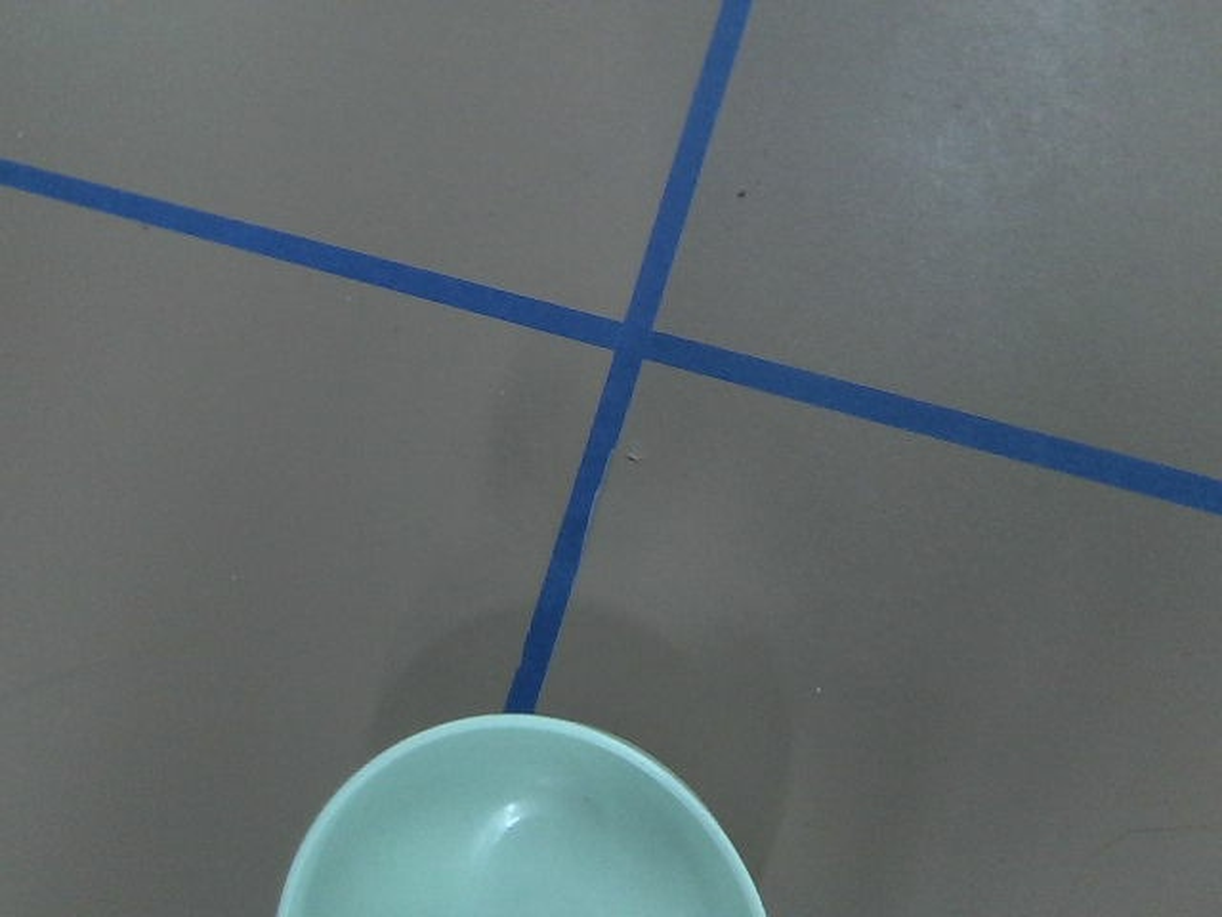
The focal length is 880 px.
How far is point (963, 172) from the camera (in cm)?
28.4
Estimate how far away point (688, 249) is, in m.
0.298
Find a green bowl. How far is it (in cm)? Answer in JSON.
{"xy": [489, 816], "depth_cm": 28.0}
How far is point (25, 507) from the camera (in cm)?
33.2
